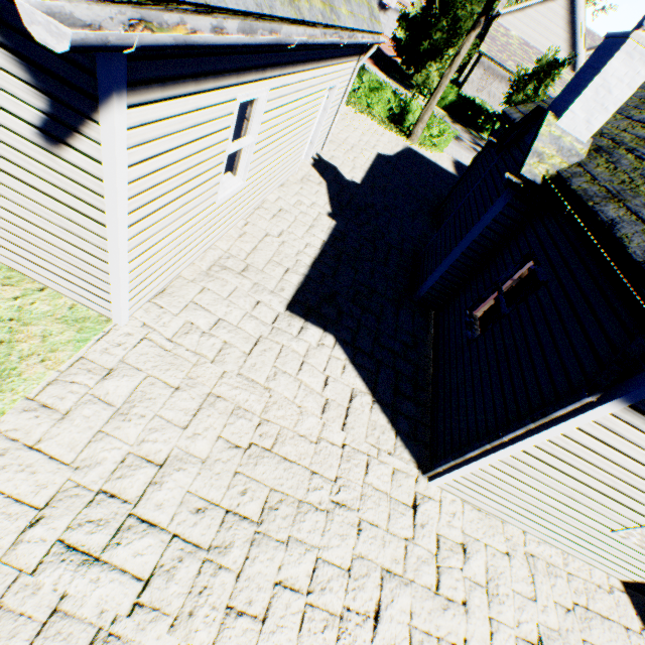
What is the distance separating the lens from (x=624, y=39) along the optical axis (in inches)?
183

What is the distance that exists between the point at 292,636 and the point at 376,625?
92cm

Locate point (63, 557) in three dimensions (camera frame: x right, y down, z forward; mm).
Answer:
(-2214, 2015, 2762)

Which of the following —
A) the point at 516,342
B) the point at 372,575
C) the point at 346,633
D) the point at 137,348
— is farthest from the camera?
the point at 516,342

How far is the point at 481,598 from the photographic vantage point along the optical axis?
3979 millimetres

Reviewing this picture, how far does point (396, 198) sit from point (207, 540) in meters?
11.1

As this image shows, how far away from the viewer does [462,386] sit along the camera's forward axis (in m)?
5.11

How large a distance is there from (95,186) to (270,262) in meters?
3.54

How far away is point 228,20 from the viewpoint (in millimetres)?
2879

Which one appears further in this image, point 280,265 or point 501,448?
point 280,265

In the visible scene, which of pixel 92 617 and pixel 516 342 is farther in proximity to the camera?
pixel 516 342

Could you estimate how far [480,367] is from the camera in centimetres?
493

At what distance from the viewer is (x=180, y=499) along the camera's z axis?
11.0 feet

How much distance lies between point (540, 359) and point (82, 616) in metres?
5.14

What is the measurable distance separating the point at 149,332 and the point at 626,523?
659 centimetres

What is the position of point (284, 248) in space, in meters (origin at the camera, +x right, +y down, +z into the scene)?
(-0.80, -1.57, 6.82)

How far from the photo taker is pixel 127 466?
3.35 meters

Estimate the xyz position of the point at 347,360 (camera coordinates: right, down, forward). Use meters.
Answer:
(0.42, 0.65, 5.55)

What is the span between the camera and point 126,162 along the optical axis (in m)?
2.83

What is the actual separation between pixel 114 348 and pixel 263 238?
367cm

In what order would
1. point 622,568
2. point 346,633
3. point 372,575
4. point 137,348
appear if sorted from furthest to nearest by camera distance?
point 622,568 > point 137,348 > point 372,575 > point 346,633

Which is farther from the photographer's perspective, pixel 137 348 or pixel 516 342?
pixel 516 342

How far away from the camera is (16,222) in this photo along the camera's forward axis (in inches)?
140
